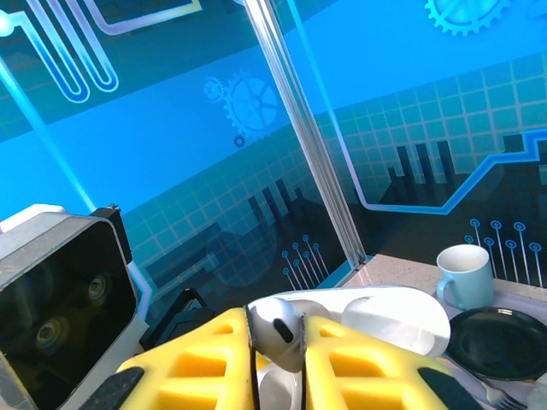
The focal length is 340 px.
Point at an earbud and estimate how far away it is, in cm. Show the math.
Pixel: (274, 319)
Opposite edges: (271, 297), (282, 368)
Apparent span = sqrt((282 - 271)^2 + (368 - 297)^2) = 72 px
Real span: about 1.8 cm
Depth = focal length * real span / apparent span = 340 * 1.8 / 72 = 8.5 cm
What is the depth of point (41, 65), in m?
0.544
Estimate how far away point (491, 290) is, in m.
0.579
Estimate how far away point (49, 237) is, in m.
0.088
